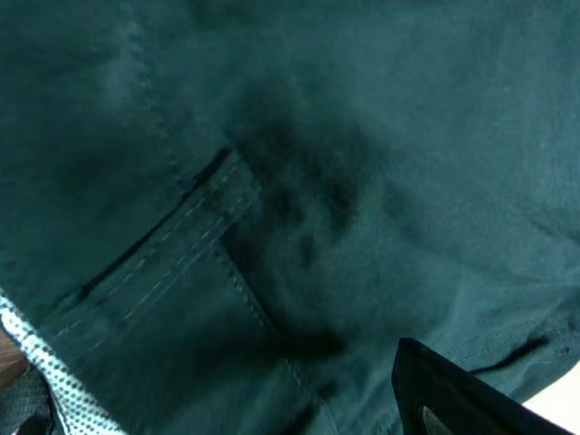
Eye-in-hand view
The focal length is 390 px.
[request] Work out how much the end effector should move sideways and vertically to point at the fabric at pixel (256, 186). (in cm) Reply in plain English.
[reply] Needs 0.6 cm to the right and 3.6 cm up to point at the fabric at pixel (256, 186).
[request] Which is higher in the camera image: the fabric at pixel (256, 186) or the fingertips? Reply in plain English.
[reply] In the camera image, the fabric at pixel (256, 186) appears higher than the fingertips.
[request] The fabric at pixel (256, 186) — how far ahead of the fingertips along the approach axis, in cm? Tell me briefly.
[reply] Estimated 2.1 cm.
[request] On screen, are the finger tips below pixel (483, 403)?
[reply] No.
